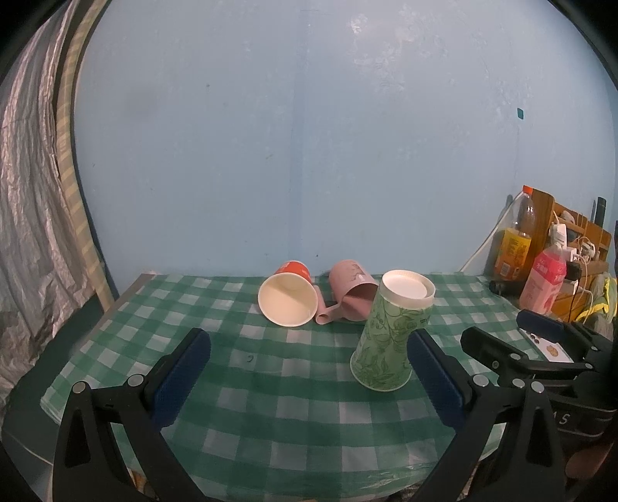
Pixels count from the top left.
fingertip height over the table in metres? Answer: 0.159 metres
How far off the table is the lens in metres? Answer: 0.246 metres
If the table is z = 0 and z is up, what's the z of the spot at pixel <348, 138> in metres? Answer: 0.282 metres
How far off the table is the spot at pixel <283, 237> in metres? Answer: 0.084 metres
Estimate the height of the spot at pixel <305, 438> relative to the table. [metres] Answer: 0.000 metres
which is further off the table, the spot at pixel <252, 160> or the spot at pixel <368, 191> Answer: the spot at pixel <252, 160>
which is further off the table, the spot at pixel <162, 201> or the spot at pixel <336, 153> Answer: the spot at pixel <336, 153>
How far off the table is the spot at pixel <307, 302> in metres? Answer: 0.032 metres
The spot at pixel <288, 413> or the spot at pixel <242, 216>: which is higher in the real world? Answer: the spot at pixel <242, 216>
